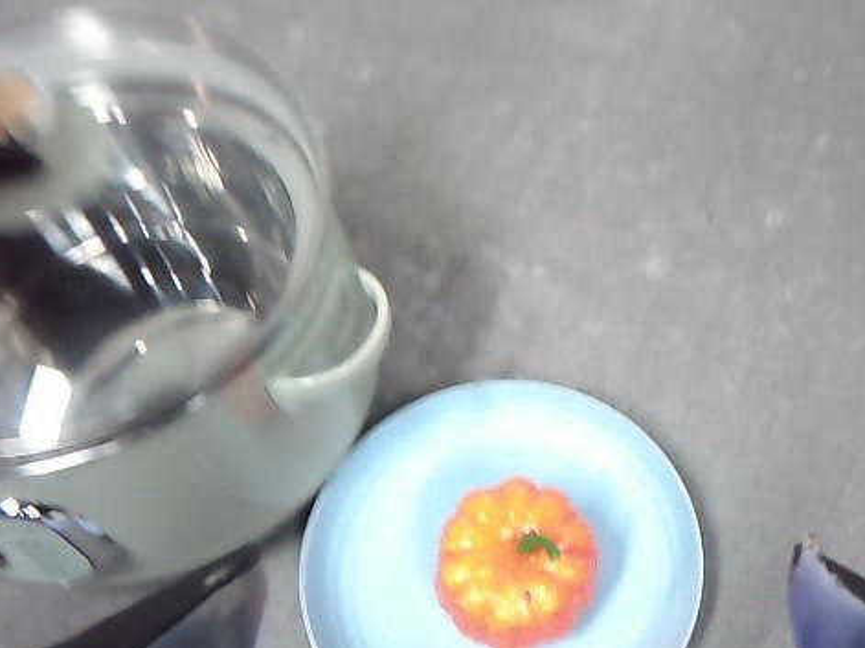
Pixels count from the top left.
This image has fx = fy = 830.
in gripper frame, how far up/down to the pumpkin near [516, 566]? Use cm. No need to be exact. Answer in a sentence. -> The TCP, moving up or down in the gripper's frame to center on the pumpkin near [516, 566], needs to go 13 cm down.
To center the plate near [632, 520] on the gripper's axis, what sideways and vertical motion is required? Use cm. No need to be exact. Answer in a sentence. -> In the gripper frame, pointing the fingers straight at the plate near [632, 520] calls for a shift of 6 cm to the right and 14 cm down.
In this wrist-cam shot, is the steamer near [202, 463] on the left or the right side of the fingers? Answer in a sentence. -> Measured against the claw, the steamer near [202, 463] lies left.
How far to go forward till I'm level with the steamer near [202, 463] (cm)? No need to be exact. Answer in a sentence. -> The remaining forward travel before the fingers are even with the steamer near [202, 463] is 20 cm.
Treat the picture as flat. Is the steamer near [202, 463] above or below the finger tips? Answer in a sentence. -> In the picture, the steamer near [202, 463] is above the finger tips.
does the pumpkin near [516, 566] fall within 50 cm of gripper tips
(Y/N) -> Y
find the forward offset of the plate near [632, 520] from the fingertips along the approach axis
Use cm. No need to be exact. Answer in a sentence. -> In the gripper's forward direction, the gap from the tips to the plate near [632, 520] measures 27 cm.
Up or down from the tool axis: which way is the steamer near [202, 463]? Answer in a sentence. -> To aim directly at the steamer near [202, 463], the end effector must shift, in its own frame, down.
